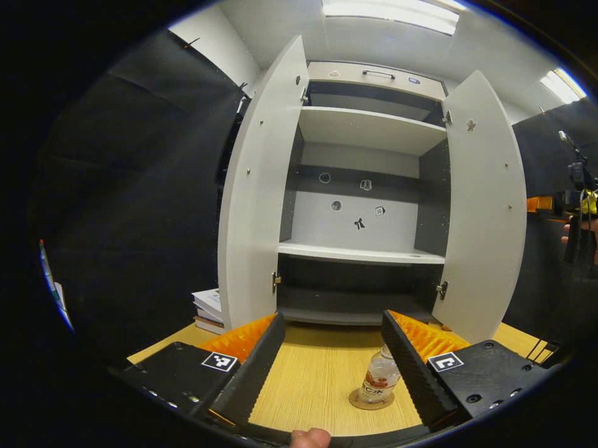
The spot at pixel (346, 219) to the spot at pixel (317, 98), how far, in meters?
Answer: Around 0.530 m, point to point.
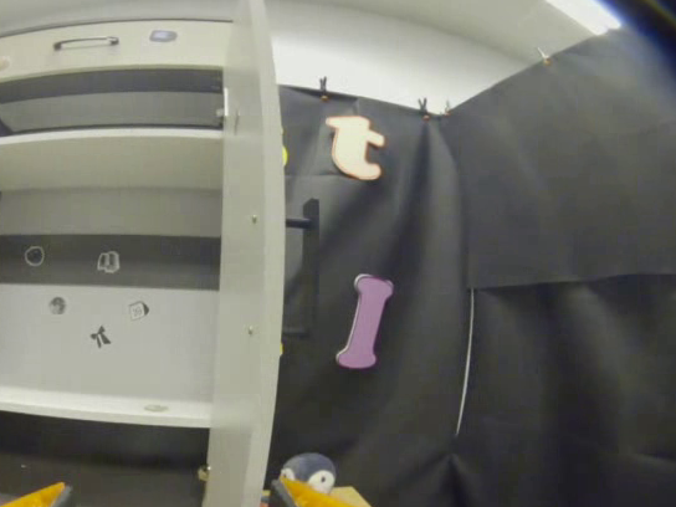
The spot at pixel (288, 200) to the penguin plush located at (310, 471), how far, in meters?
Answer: Around 0.812 m, point to point.
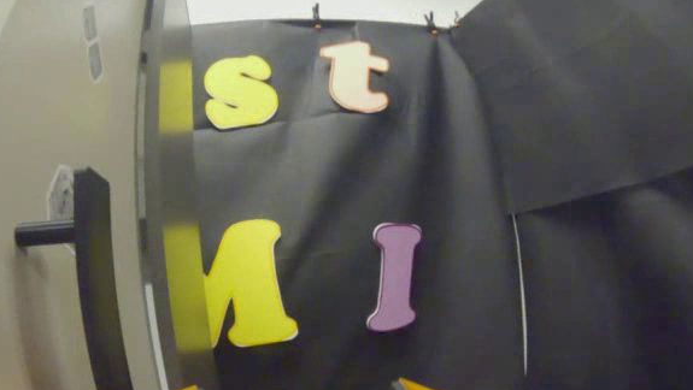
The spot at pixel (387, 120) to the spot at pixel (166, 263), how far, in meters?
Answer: Around 0.800 m, point to point.
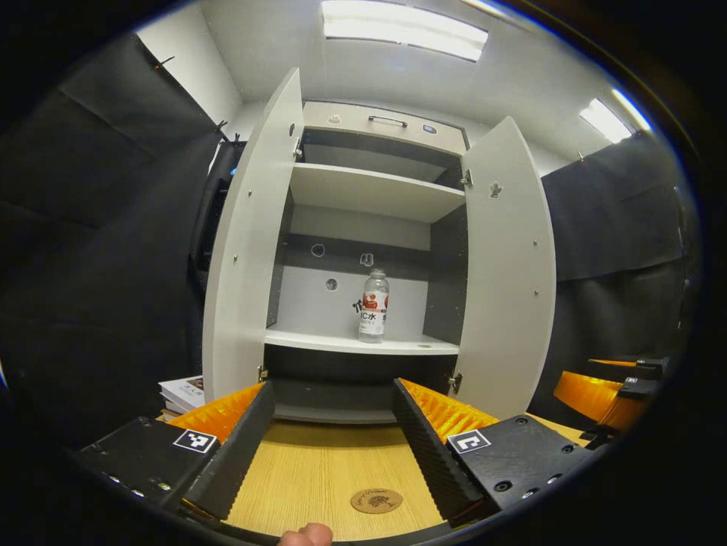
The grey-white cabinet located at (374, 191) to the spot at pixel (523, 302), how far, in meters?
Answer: Around 0.467 m, point to point.
